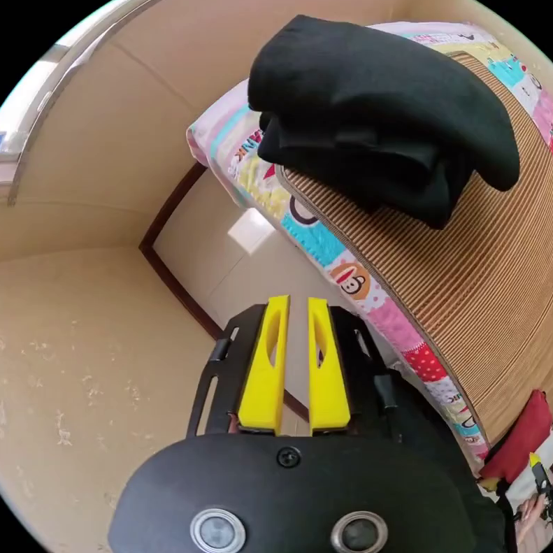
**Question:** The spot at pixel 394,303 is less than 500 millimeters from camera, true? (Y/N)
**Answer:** Y.

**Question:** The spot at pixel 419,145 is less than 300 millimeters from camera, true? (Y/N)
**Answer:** Y.

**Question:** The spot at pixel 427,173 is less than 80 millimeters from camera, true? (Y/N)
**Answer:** N.

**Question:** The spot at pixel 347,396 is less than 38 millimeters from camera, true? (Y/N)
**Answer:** N.

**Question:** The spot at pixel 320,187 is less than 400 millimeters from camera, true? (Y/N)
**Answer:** Y.

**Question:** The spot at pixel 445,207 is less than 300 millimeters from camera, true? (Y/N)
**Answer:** Y.

